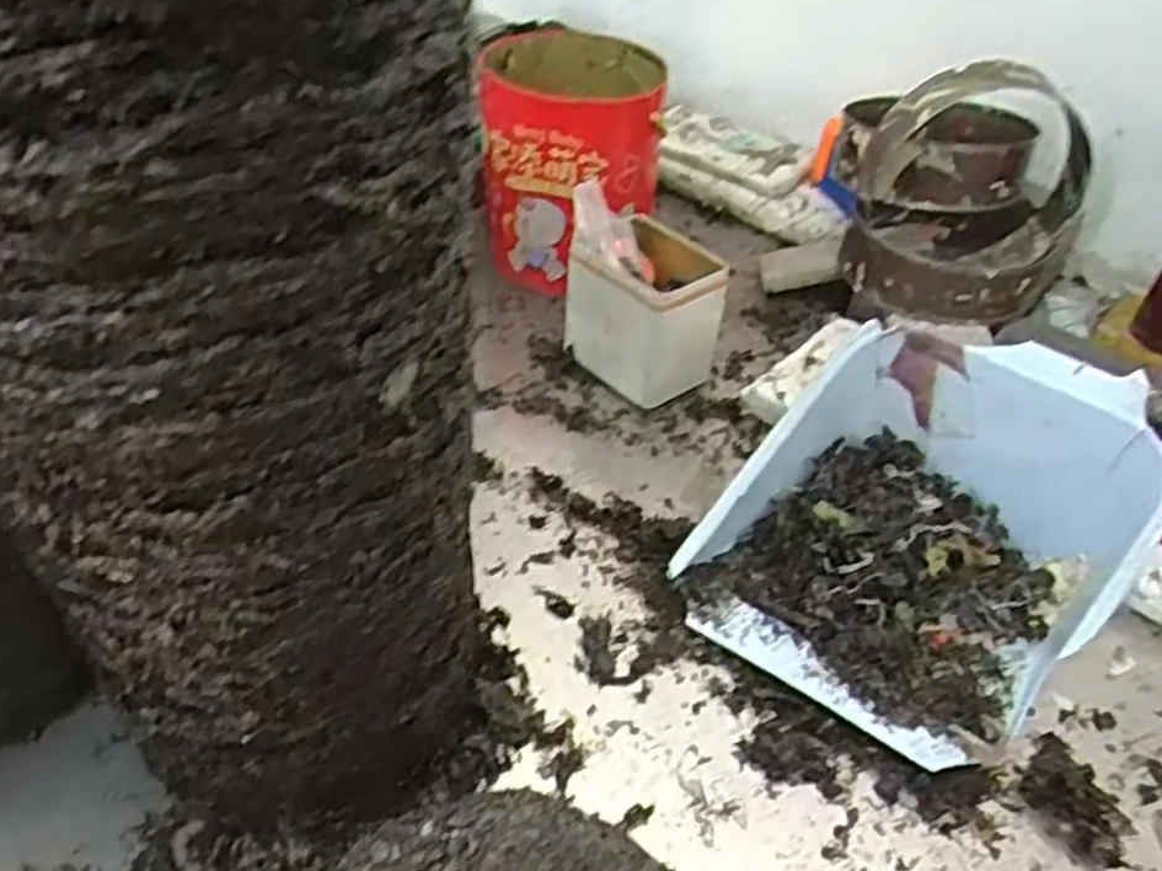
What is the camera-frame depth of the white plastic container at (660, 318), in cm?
78.4
